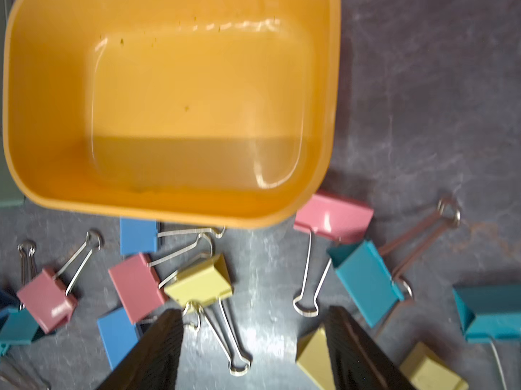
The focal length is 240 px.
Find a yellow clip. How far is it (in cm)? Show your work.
Position in the image: (201, 284)
Opposite edges: (171, 297), (228, 273)
Size in pixels = sqrt((228 - 171)^2 + (297 - 273)^2) = 62 px
True size ≈ 5.5 cm
Distance = focal length * true size / size in pixels = 240 * 5.5 / 62 = 21.3 cm
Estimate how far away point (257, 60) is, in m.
0.206
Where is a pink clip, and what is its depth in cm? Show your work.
Position in the image: (134, 276)
Opposite edges: (126, 259), (150, 312)
Size in pixels = sqrt((150 - 126)^2 + (312 - 259)^2) = 58 px
True size ≈ 5.2 cm
Distance = focal length * true size / size in pixels = 240 * 5.2 / 58 = 21.5 cm
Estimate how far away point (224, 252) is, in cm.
21.8
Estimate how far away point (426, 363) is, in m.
0.163
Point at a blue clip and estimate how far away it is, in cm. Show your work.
Position in the image: (120, 334)
Opposite edges: (103, 345), (137, 327)
Size in pixels = sqrt((137 - 103)^2 + (345 - 327)^2) = 38 px
True size ≈ 3.6 cm
Distance = focal length * true size / size in pixels = 240 * 3.6 / 38 = 22.7 cm
